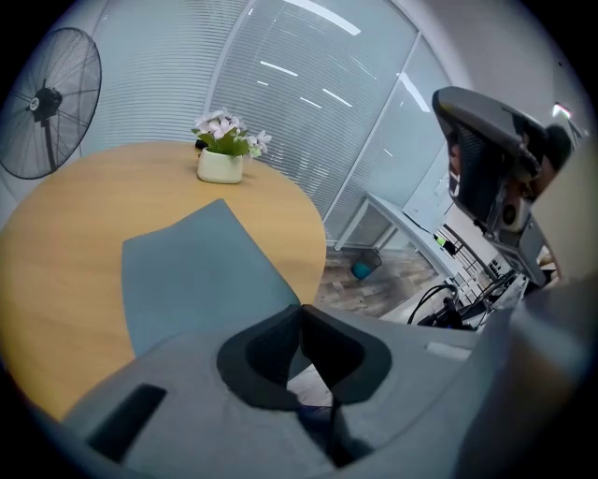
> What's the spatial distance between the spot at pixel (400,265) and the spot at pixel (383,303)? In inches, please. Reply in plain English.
The distance is about 43.8 inches.
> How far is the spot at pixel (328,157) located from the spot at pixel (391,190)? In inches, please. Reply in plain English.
Straight line: 36.9 inches.
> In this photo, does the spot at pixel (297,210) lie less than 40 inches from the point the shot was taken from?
yes
